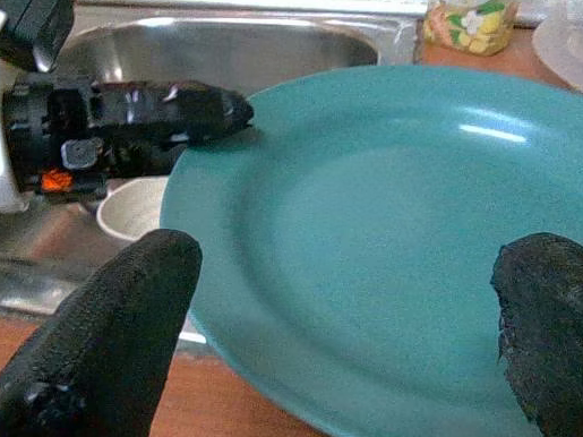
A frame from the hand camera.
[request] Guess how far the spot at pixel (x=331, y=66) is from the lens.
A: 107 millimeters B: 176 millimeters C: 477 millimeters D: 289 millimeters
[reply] C
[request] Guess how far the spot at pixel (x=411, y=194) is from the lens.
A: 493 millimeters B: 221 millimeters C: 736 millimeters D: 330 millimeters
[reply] B
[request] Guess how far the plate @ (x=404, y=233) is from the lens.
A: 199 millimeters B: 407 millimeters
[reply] A
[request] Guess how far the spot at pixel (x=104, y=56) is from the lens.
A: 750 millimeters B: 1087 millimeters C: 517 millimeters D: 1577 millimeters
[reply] C
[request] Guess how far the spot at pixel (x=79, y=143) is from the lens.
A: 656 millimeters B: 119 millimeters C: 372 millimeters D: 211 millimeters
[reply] D
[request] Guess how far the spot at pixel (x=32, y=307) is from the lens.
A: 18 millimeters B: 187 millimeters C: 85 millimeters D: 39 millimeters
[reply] B
